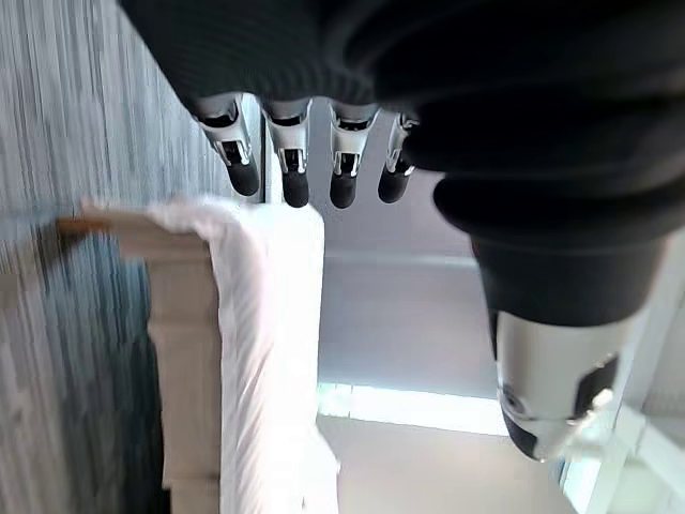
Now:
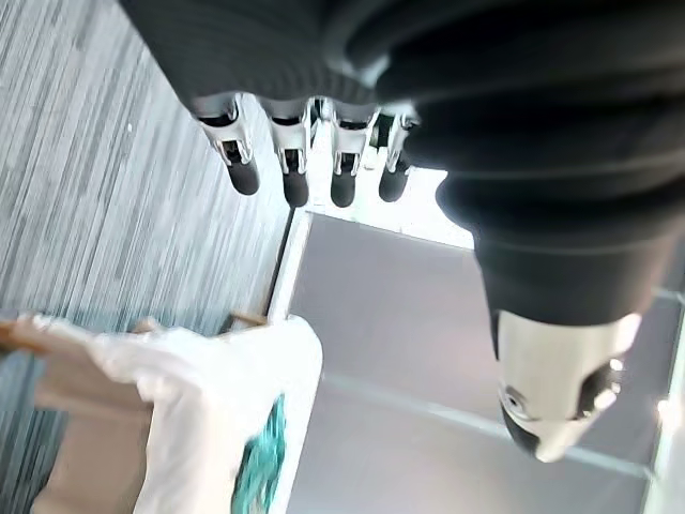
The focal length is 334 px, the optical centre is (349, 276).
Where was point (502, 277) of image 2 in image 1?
on the gripper
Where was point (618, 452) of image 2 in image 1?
hidden
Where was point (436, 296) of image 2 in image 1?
hidden
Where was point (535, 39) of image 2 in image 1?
on the gripper
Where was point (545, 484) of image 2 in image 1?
hidden
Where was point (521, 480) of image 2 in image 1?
hidden
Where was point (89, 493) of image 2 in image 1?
[183, 314]
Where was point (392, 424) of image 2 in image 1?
[396, 278]
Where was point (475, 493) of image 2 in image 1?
[471, 316]
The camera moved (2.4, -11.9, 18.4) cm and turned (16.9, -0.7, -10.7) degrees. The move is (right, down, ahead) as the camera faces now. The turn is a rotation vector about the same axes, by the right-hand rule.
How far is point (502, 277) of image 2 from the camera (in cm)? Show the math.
Match in image 1: it moves with the camera, so can't triangulate
Depth ≈ 8.7 cm
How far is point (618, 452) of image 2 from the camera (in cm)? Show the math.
Match in image 1: hidden, so can't triangulate
Depth ≈ 161.8 cm
